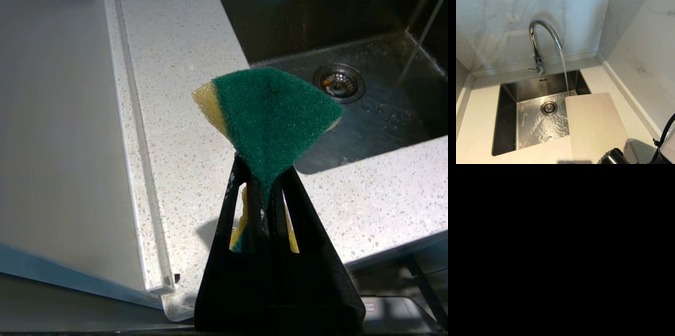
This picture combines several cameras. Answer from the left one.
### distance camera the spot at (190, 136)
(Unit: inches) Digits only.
10.6

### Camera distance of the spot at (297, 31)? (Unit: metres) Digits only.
0.556

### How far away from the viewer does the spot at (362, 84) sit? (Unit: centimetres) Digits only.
56.3

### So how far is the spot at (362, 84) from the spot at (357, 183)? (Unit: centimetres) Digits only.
37.3

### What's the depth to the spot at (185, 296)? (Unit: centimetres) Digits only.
21.7

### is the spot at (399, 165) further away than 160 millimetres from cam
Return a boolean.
True

